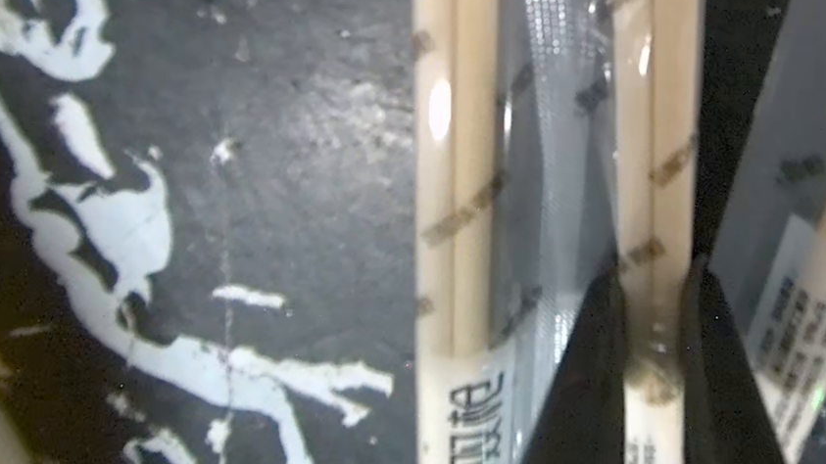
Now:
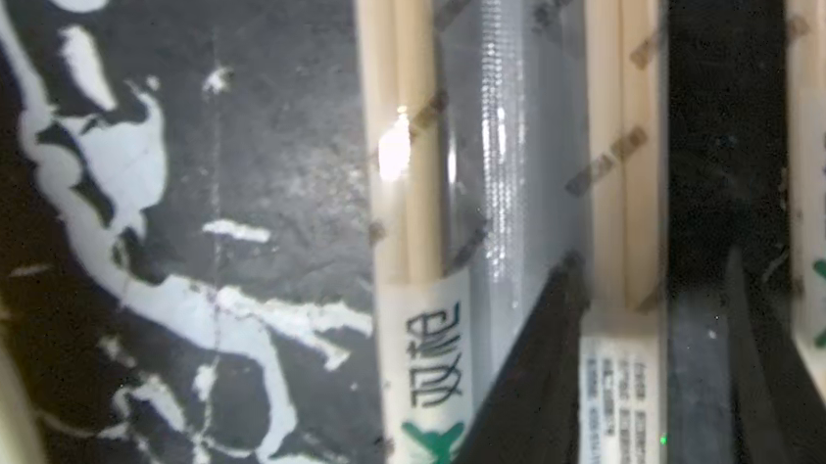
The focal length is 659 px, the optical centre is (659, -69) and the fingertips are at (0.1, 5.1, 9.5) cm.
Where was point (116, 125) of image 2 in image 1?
[115, 193]
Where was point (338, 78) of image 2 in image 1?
[357, 150]
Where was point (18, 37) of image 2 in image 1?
[4, 105]
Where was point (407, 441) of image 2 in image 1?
out of view
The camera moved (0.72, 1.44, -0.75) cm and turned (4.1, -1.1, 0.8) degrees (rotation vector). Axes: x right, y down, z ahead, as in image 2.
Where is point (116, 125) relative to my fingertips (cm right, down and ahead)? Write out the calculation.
In image 1: (115, 193)
Lens distortion: small
Corrected for the turn = (115, 193) rotated by (-4.1, 1.1, -0.8) degrees = (123, 252)
Parallax in y = 252 - 125 = 127 px
Pixels from centre = 252 - (-69) = 321 px
Depth = (focal length × move down - pixels from centre × move ahead) / parallax = (659 × 1.44 - 321 × (-0.75)) / 127 = (948.96 - (-240.75)) / 127 = 1189.71 / 127 = 9.4 cm
Right of the camera ≈ -7.7 cm
Down from the camera ≈ 2.6 cm
From the fingertips = (right, down, depth) - fingertips = (-7.7, 2.6, 9.4) - (0.1, 5.1, 9.5) = (-7.8, -2.5, -0.1) cm
Would the fingertips close on that exact spot? no
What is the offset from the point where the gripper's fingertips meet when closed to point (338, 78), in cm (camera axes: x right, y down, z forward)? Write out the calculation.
In image 1: (357, 150)
Lens distortion: small
Corrected for the turn = (357, 150) rotated by (-4.1, 1.1, -0.8) degrees = (368, 206)
Parallax in y = 206 - 78 = 128 px
Pixels from centre = 206 - (-69) = 275 px
Depth = (focal length × move down - pixels from centre × move ahead) / parallax = (659 × 1.44 - 275 × (-0.75)) / 128 = (948.96 - (-206.25)) / 128 = 1155.21 / 128 = 9.0 cm
Right of the camera = (x - centre x) × depth / focal length = (338 - 659) × 9.0 / 659 = -4.4 cm
Down from the camera = (y - centre y) × depth / focal length = (78 - (-69)) × 9.0 / 659 = 2.0 cm
From the fingertips = (right, down, depth) - fingertips = (-4.4, 2.0, 9.0) - (0.1, 5.1, 9.5) = (-4.5, -3.1, -0.5) cm
Would the fingertips close on that exact spot? no
